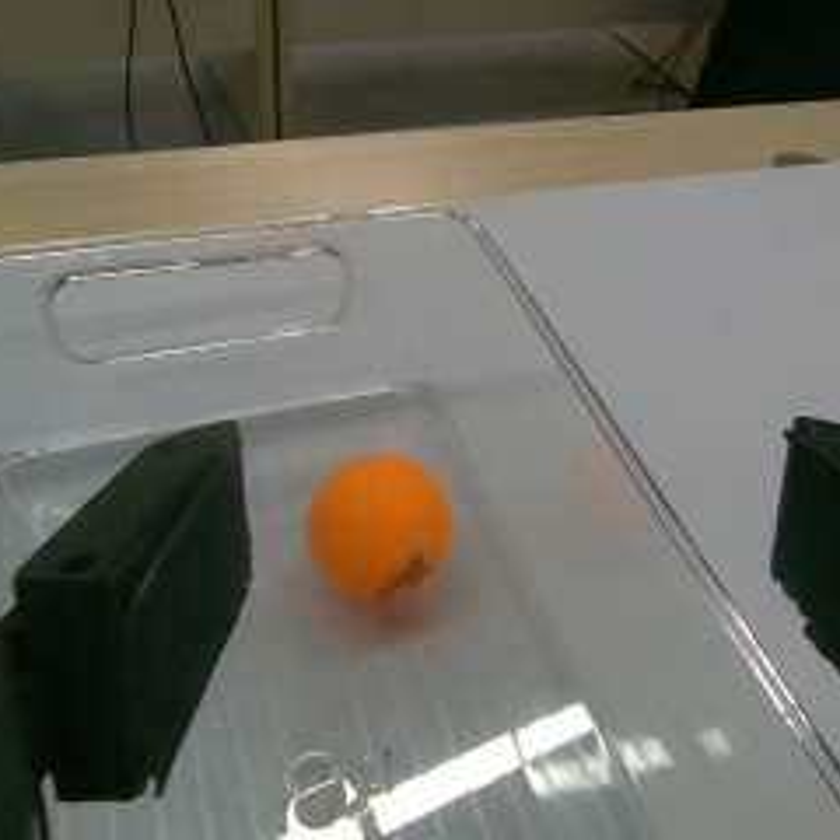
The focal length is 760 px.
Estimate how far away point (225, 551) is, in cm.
9.2
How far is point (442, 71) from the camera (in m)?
1.909
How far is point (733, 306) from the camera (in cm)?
34.6
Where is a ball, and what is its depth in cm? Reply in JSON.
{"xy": [376, 526], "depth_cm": 20.4}
